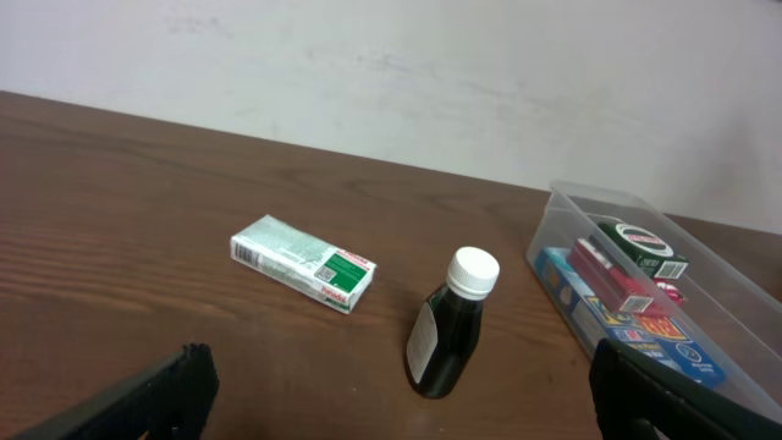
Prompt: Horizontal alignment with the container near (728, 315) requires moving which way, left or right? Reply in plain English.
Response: To bring the tool in line with the container near (728, 315), nudge it right.

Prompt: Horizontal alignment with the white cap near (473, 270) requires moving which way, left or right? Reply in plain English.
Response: To bring the tool in line with the white cap near (473, 270), nudge it right.

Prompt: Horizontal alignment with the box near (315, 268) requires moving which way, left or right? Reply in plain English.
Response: To bring the tool in line with the box near (315, 268), nudge it left.

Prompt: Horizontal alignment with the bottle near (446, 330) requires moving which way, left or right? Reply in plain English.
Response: To bring the tool in line with the bottle near (446, 330), nudge it right.

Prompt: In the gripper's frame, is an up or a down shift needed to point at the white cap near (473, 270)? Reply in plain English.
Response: For pointing at the white cap near (473, 270), the required vertical shift in the gripper's frame is down.

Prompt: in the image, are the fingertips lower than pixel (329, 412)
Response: No.

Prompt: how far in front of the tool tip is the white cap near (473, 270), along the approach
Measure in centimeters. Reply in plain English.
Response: Ignoring sideways offset, the white cap near (473, 270) is ahead of the fingertips along the gripper's axis by 13.3 cm.

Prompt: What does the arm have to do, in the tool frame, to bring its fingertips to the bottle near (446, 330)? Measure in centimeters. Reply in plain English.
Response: The hand-frame displacement from the fingertips to the bottle near (446, 330) is 3.5 cm right, 10.6 cm down and 13.0 cm forward.

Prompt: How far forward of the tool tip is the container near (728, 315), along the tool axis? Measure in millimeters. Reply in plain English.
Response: The axial distance from the jaws to the container near (728, 315) is 214 mm.

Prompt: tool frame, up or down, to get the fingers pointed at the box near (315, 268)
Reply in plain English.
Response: To aim directly at the box near (315, 268), the end effector must shift, in its own frame, down.

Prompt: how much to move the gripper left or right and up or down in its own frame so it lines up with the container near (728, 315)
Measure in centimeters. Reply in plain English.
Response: The in-plane displacement from the gripper axis to the container near (728, 315) amounts to 30.6 cm right and 16.4 cm down.

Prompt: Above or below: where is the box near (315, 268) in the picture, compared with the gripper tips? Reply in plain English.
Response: The box near (315, 268) appears above the gripper tips in the picture.

